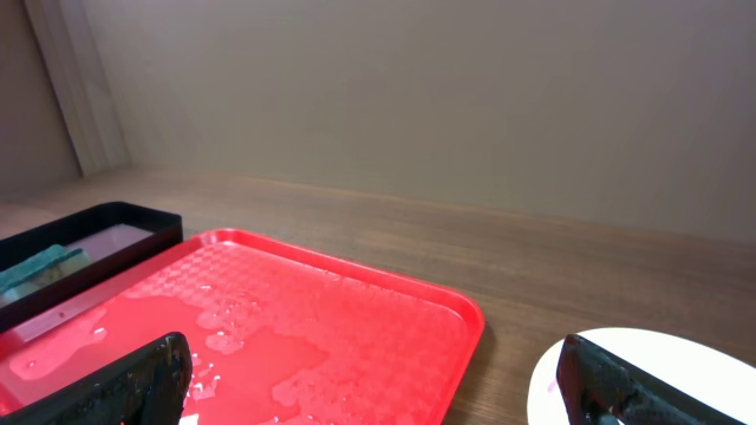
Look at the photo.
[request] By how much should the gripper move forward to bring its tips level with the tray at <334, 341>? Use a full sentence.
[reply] Only counting the approach direction, the tray at <334, 341> is forward of the fingertip plane by 20.2 centimeters.
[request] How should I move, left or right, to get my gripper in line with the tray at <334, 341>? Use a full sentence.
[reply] Horizontally, the tray at <334, 341> is offset from the gripper to the left.
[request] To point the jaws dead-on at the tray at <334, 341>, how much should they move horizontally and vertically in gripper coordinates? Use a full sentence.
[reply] To center the tray at <334, 341> on the tool axis, the gripper moves 3.8 centimeters to the left and 18.8 centimeters down.
